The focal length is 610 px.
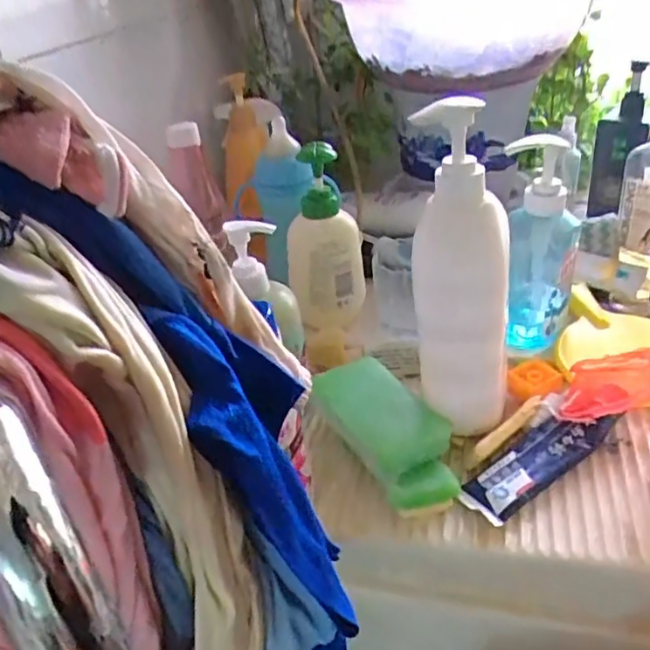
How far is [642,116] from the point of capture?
77.6cm

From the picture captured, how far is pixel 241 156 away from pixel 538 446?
1.633 feet

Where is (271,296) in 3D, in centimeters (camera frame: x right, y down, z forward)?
(-4.5, -2.4, 51.5)

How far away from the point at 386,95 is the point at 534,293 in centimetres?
37.4

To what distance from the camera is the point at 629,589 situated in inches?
16.00

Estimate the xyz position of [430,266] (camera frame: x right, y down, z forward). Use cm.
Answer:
(7.0, -3.9, 40.9)

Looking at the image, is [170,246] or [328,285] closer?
[170,246]

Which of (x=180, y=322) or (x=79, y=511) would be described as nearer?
(x=79, y=511)

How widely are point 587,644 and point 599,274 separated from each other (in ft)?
1.240

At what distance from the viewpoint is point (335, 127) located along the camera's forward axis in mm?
841

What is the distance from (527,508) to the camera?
44.1cm

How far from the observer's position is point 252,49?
796mm

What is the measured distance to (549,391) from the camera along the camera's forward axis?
20.90 inches

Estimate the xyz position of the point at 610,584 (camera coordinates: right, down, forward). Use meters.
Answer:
(0.190, 0.173, 0.409)

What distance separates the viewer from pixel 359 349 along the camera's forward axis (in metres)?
0.618

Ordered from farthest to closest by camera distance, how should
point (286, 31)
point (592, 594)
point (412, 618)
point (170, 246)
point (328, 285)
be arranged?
point (286, 31) > point (328, 285) > point (412, 618) > point (592, 594) > point (170, 246)

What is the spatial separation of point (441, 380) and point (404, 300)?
0.127 meters

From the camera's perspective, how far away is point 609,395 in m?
0.498

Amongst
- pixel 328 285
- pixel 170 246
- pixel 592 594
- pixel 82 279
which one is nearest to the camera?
pixel 82 279

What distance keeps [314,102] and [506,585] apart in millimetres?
645

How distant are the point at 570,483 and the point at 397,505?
131mm

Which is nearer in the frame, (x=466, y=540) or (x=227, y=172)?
(x=466, y=540)

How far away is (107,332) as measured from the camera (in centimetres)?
18.9
